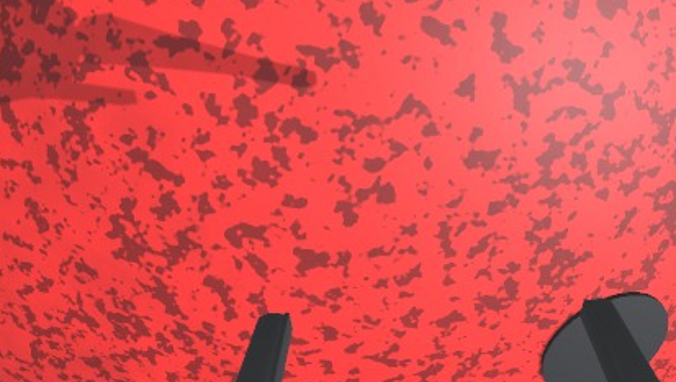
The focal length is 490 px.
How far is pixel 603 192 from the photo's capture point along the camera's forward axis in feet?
0.809

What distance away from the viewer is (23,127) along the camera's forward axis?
0.785 feet

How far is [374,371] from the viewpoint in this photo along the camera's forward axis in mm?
312

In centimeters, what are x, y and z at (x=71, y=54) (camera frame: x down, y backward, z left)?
(-6.7, -22.1, 13.9)

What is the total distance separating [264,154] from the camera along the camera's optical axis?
0.242 meters

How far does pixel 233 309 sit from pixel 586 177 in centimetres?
21.9

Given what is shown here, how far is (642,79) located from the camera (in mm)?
215

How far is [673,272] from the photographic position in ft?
0.896

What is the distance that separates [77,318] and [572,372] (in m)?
0.351

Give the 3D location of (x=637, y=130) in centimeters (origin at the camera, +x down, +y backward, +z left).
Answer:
(-3.2, -22.9, -16.1)

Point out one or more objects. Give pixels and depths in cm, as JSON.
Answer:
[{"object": "coaster", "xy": [576, 356], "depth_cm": 30.1}]

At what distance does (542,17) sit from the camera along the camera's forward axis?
8.08 inches

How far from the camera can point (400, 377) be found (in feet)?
1.032
